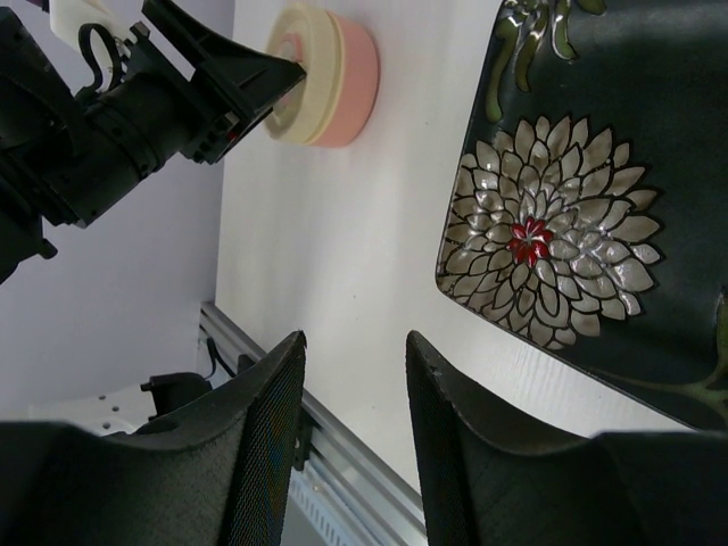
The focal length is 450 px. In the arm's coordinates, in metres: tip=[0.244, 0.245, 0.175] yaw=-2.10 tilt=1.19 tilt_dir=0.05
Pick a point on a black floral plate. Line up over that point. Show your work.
Black floral plate: pixel (585, 238)
Going straight down, the gripper lands at: (579, 318)
Gap right in the image ~ 0.002 m
Gap up in the image ~ 0.044 m
Image right, in the arm's axes = (cos(yaw), sin(yaw)) = (cos(-2.10), sin(-2.10)) = (-0.505, -0.863)
Image up, in the arm's axes = (-sin(yaw), cos(yaw)) = (0.863, -0.505)
Move = gap right * image right + gap up * image up = 0.002 * (-0.505, -0.863) + 0.044 * (0.863, -0.505) = (0.037, -0.024) m
Goal = tip + move = (0.244, 0.245) + (0.037, -0.024) = (0.281, 0.221) m
Length of the move = sqrt(0.037**2 + (-0.024)**2) = 0.044 m
Already lined up (within 0.02 m)? 0.044 >= 0.02, so no
